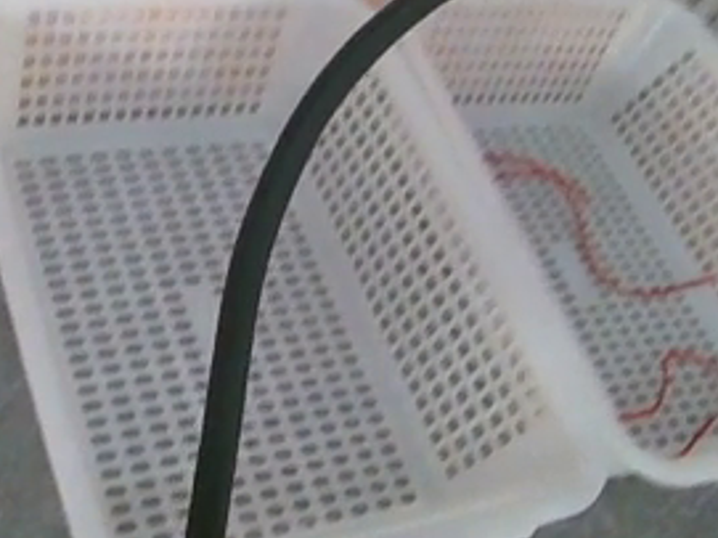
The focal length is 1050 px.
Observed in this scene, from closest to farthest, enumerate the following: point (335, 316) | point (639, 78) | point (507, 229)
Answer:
point (507, 229)
point (335, 316)
point (639, 78)

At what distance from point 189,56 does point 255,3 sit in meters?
0.052

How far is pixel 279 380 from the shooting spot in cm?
59.2

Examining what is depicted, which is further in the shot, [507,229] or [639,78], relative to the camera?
[639,78]

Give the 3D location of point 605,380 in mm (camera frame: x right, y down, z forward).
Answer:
(152, 69, 691)

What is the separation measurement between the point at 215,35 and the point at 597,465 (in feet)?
1.068

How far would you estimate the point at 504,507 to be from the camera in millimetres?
489

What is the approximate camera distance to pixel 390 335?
0.621 m

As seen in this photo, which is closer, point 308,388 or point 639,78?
point 308,388

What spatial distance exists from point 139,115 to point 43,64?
7.8 centimetres

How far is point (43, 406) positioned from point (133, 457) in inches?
4.66

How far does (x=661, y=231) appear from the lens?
789 mm

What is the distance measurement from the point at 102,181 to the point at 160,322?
0.100 metres

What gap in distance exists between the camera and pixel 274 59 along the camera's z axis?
662 millimetres

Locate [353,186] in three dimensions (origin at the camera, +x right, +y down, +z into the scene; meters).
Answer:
(-0.005, -0.051, 0.645)

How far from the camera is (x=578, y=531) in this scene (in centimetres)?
62.7

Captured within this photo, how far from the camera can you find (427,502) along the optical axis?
1.921 ft

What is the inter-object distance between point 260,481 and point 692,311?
35.9cm

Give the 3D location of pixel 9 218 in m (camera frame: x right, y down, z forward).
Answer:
(-0.160, -0.023, 0.461)

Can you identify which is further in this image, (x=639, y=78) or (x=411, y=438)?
(x=639, y=78)

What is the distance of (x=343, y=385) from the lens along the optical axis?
607mm

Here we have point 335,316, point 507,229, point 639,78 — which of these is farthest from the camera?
point 639,78

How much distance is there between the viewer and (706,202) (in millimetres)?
773
